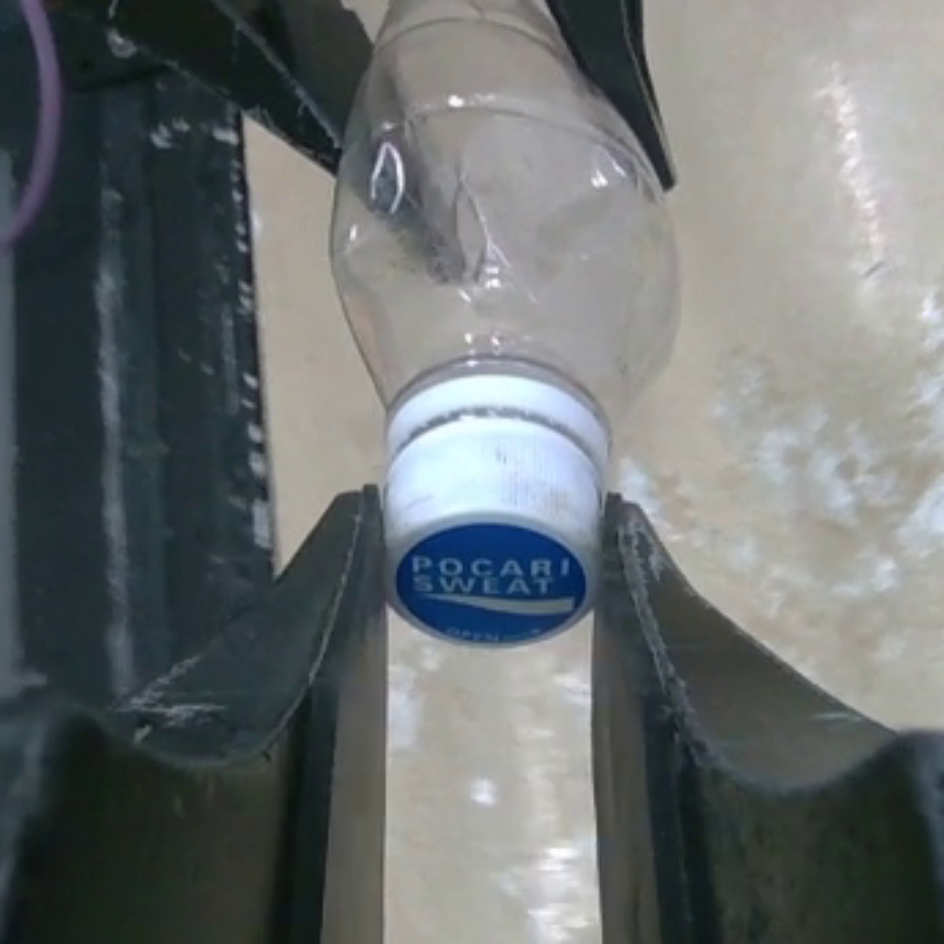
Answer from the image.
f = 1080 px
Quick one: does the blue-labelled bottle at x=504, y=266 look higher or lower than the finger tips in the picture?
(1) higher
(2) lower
(1) higher
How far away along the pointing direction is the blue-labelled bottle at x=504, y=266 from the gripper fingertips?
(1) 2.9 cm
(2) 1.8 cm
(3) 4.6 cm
(1) 2.9 cm
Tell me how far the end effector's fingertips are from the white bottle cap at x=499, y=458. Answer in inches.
0.8 in
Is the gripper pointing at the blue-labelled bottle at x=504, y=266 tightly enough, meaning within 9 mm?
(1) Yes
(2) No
(2) No
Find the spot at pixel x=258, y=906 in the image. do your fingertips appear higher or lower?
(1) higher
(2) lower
(1) higher
